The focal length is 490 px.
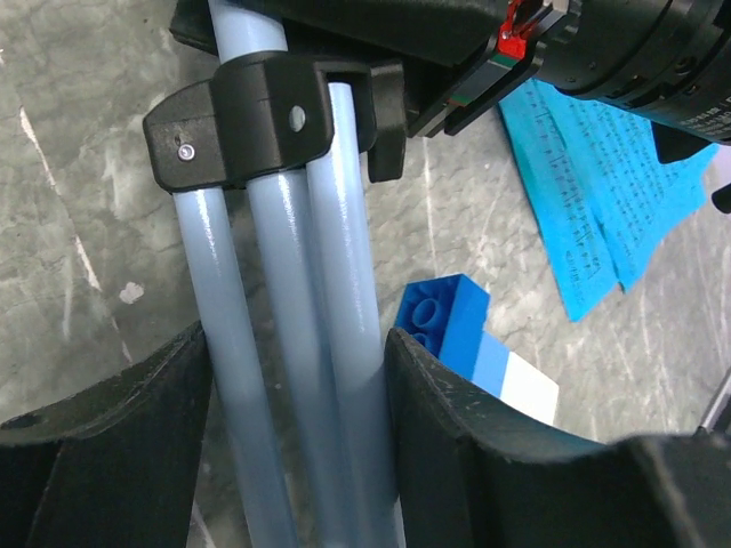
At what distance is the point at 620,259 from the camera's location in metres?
0.360

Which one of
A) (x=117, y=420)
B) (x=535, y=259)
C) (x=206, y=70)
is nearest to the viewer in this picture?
(x=117, y=420)

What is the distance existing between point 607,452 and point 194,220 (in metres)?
0.109

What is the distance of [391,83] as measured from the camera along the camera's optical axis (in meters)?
0.136

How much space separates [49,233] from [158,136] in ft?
0.158

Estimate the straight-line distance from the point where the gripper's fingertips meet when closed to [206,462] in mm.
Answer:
54

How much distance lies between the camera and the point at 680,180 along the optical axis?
458mm

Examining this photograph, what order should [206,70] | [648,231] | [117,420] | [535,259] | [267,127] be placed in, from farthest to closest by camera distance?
[648,231] > [535,259] > [206,70] > [267,127] > [117,420]

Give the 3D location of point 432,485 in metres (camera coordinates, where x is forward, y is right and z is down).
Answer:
(0.091, 0.012, 0.039)

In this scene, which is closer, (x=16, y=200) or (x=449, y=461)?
(x=449, y=461)

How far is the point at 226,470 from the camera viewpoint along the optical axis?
159mm

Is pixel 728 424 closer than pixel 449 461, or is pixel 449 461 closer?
pixel 449 461

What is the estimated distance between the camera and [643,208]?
40.0 cm

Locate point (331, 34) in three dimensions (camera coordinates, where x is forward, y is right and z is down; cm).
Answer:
(13.6, -1.0, -6.6)

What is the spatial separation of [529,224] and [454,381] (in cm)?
21.8

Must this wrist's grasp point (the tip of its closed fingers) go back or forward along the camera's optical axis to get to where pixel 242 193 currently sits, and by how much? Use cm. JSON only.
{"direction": "forward", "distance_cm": 2.9}

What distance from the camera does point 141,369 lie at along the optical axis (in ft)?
0.329

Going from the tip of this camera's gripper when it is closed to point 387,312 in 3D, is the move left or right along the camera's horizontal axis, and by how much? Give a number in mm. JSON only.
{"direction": "right", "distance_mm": 28}

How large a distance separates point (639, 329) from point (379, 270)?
24.5cm

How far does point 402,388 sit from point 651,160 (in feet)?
1.324

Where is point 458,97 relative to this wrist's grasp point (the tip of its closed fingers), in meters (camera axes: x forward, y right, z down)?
(0.003, 0.047, -0.071)

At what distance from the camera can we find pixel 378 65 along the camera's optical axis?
0.136 metres

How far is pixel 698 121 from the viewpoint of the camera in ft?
0.595

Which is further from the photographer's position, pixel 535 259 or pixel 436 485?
pixel 535 259

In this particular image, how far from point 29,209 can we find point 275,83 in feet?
0.267

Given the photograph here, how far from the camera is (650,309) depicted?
0.386 meters

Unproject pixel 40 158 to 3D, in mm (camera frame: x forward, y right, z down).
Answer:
(136, -95, -34)
